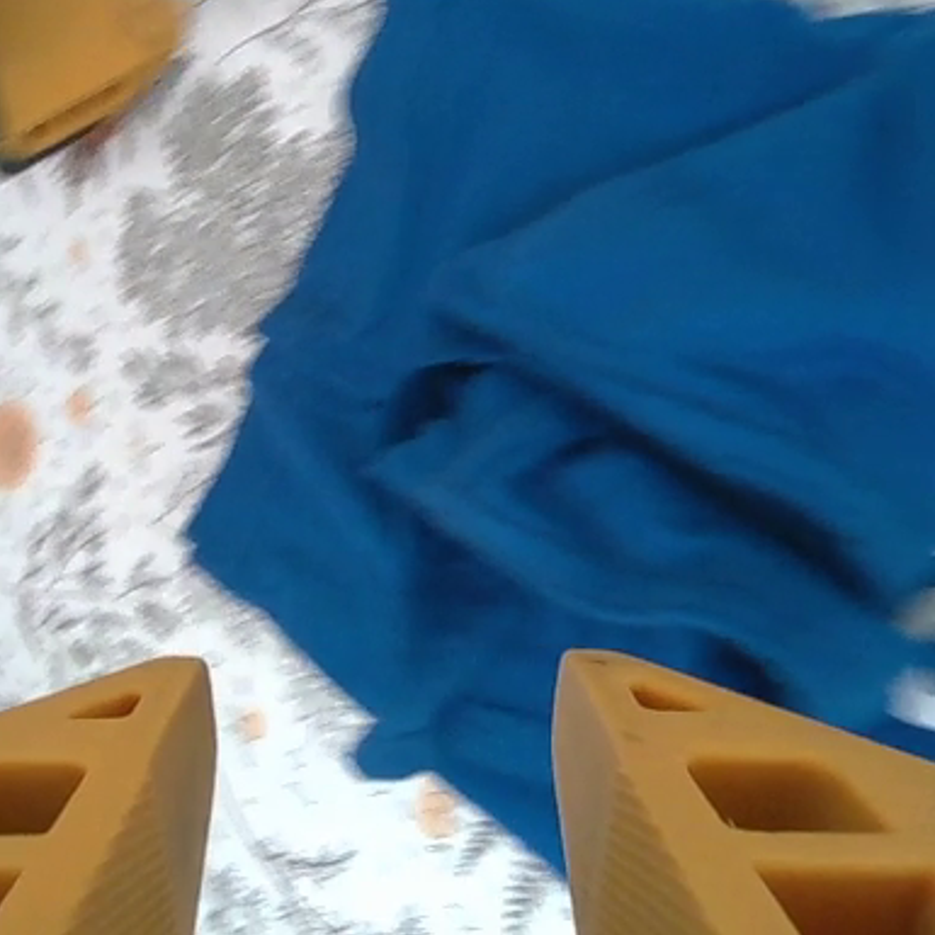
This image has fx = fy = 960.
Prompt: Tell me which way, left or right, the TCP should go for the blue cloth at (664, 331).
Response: right

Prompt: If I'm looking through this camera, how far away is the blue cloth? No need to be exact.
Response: 8 inches

